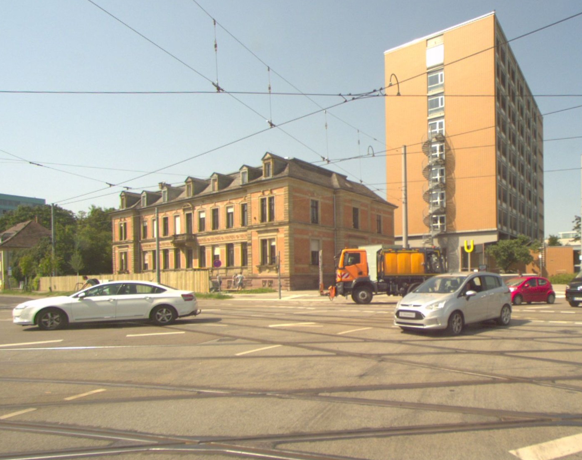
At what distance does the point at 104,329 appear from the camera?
539 inches

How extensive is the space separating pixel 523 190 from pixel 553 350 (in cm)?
6949

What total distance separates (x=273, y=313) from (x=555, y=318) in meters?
11.2

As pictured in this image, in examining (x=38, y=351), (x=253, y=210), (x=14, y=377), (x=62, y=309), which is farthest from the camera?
(x=253, y=210)

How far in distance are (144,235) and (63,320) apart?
47.9m

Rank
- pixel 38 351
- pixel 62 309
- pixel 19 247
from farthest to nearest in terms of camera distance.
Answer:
1. pixel 19 247
2. pixel 62 309
3. pixel 38 351

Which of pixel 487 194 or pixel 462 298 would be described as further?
pixel 487 194

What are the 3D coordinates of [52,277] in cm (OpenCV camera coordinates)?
(-3207, 719, 6277)

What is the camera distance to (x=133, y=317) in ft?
42.3

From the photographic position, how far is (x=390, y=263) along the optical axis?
1974cm

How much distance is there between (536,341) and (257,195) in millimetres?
35291

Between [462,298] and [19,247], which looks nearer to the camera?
[462,298]

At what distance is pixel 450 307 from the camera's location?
858 centimetres

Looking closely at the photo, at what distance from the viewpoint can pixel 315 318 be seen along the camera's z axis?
46.8ft

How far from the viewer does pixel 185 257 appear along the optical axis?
5124cm

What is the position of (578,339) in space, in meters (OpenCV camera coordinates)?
(6.58, 2.45, 7.20)

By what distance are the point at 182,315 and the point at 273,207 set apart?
2725cm

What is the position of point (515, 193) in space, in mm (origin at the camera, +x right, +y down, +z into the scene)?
(37702, -6674, 58114)

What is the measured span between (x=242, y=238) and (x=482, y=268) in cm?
3107

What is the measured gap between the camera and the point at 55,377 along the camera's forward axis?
7344 millimetres

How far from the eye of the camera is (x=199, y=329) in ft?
41.2

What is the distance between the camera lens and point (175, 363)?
785 cm

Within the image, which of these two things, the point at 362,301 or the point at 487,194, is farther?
the point at 487,194
